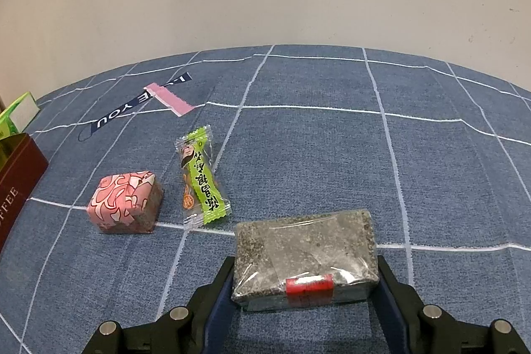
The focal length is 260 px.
**In a top-to-bottom list of what's in the photo, would the pink patterned snack be placed after the pink strip?
[A] yes
[B] no**
A

**Suppose the picture is reflected across a vertical line. Would the pink patterned snack then sit to the left or right of the grey speckled snack block at (309,260)?
[A] left
[B] right**
B

**If someone wrongly assumed the pink patterned snack and the pink strip were equally far from the camera, would they underestimate or overestimate how big the pink patterned snack is compared with the pink strip?
[A] underestimate
[B] overestimate**
B

**Cutting a taut straight cable from the camera to each object, which object, the pink strip or the green candy packet at (205,202), gets the longer cable?
[A] the pink strip
[B] the green candy packet**
A

**Which side of the grey speckled snack block at (309,260) needs a block so the pink strip can't slide sideways into it, left or right, from the camera's view?
[A] left
[B] right**
A

**To increase the gap between the pink patterned snack and the green candy packet at (205,202) by moving only the pink patterned snack, do I sweep it left or right in the image?
[A] right
[B] left**
B

